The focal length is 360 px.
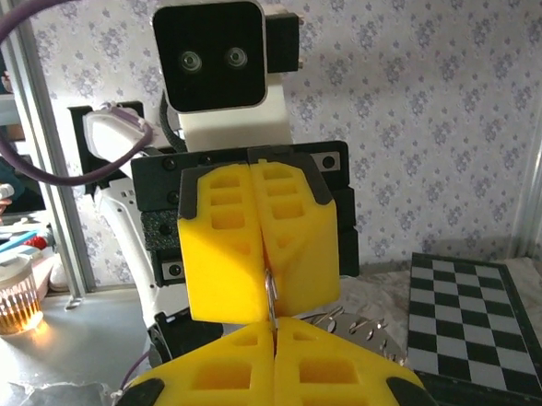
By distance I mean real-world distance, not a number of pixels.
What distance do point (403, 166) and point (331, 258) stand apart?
2.363ft

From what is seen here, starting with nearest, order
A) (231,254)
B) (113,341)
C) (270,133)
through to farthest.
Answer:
(231,254) → (270,133) → (113,341)

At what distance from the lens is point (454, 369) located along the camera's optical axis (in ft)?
1.590

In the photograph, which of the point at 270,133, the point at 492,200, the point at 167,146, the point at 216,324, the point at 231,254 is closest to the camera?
the point at 231,254

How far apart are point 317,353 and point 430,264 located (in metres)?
0.741

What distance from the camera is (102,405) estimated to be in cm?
49.9

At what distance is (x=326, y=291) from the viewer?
110mm

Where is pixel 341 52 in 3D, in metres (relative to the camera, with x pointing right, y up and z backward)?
(0.133, 0.284, -0.678)

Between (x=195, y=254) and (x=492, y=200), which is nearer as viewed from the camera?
(x=195, y=254)

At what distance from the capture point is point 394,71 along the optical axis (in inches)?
27.61

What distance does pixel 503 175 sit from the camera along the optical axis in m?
0.810

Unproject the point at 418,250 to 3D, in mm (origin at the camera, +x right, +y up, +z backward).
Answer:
(349, -114, -855)

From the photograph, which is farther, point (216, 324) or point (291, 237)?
point (216, 324)

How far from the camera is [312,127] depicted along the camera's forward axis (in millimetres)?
720

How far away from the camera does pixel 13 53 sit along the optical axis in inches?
23.40

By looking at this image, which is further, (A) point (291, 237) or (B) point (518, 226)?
(B) point (518, 226)

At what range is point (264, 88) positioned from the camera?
0.498 ft

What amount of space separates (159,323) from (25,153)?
56.6 cm

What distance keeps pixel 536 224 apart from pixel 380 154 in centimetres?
42.8

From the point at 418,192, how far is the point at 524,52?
0.344 metres

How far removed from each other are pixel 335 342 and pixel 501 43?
0.845m

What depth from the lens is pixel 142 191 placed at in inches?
6.22

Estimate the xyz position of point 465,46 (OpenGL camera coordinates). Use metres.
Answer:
(0.381, 0.308, -0.701)
